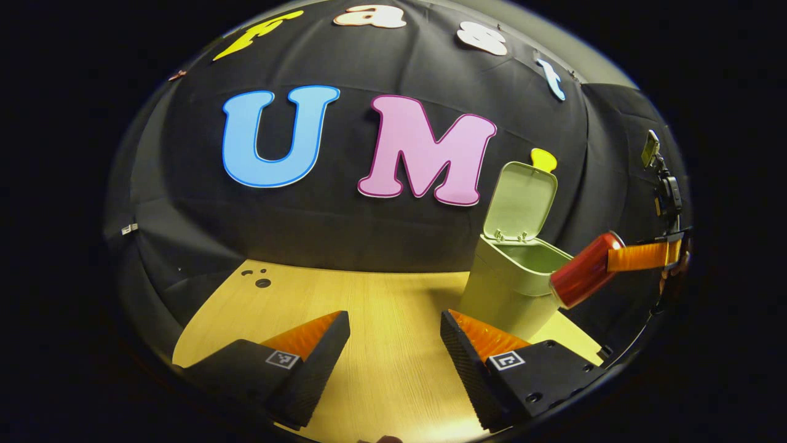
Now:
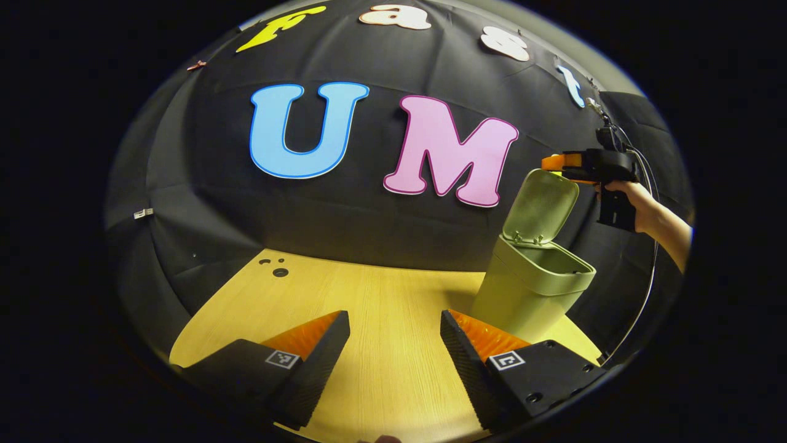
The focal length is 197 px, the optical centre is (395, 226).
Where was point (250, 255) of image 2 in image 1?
[233, 267]
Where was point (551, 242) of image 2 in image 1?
[535, 239]
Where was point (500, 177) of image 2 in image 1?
[479, 174]
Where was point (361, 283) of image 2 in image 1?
[344, 290]
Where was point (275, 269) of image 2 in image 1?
[258, 279]
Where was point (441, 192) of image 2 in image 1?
[419, 193]
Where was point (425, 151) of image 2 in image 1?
[400, 152]
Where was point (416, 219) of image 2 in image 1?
[394, 222]
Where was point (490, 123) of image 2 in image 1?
[466, 119]
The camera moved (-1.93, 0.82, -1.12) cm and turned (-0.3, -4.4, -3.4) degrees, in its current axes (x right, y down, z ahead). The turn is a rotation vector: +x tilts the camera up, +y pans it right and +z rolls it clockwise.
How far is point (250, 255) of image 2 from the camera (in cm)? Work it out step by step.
Same point in image 1: (233, 267)
Lens distortion: too large to triangulate
Depth by eye ≈ 55.5 cm
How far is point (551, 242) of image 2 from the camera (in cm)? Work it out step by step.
Same point in image 1: (535, 239)
Lens distortion: too large to triangulate
Depth by eye ≈ 41.3 cm
